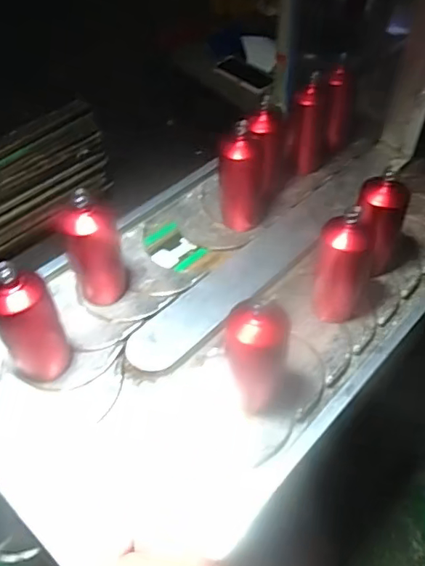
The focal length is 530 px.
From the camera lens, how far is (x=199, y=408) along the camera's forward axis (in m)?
0.790

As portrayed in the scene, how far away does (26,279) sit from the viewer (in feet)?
2.333

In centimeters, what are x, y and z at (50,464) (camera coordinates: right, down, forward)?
(-21.9, 24.7, 74.6)

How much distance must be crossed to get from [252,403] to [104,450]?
22.9 centimetres

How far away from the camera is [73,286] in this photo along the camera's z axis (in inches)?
36.83

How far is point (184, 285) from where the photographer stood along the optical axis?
931mm

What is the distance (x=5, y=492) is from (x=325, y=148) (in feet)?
2.919

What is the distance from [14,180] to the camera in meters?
1.750

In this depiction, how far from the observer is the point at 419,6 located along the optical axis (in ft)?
3.116

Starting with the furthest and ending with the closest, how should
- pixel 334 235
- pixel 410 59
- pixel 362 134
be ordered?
pixel 362 134
pixel 410 59
pixel 334 235

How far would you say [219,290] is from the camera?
91.7 centimetres

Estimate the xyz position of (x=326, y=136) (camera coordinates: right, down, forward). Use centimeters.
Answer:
(25.0, -32.1, 115.3)

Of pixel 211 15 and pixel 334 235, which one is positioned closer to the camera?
pixel 334 235

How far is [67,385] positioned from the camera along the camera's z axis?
80.6 centimetres

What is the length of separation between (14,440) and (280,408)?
373 millimetres

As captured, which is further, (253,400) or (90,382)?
(90,382)

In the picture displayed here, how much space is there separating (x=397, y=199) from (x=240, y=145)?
27.8 cm

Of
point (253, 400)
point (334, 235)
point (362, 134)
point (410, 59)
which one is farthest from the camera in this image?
point (362, 134)

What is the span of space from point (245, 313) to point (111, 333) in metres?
0.294

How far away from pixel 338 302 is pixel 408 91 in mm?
512

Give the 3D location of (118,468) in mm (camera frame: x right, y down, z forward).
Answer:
(-130, 258, 754)

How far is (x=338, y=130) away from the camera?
1139 millimetres

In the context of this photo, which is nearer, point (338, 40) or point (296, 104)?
point (296, 104)
